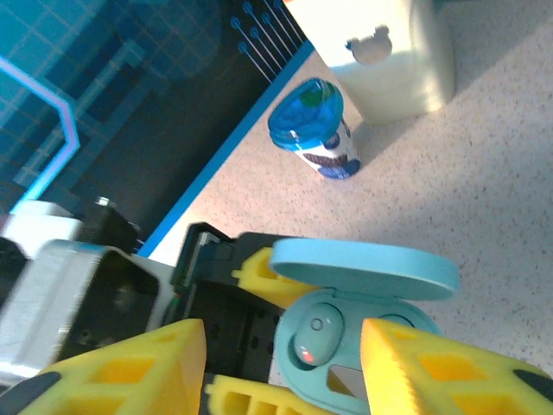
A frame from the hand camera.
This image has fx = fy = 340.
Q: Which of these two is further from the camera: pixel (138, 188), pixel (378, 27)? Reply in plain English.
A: I think pixel (138, 188).
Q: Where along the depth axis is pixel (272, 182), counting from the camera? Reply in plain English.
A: Around 0.535 meters.
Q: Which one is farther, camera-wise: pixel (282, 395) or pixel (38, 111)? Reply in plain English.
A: Pixel (38, 111) is the farther one.
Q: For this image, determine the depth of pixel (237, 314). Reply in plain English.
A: 0.171 meters, roughly.
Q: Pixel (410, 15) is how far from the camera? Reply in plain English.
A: Its depth is about 0.323 meters.
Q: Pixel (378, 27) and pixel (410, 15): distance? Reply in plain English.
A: Estimated: 0.031 meters.
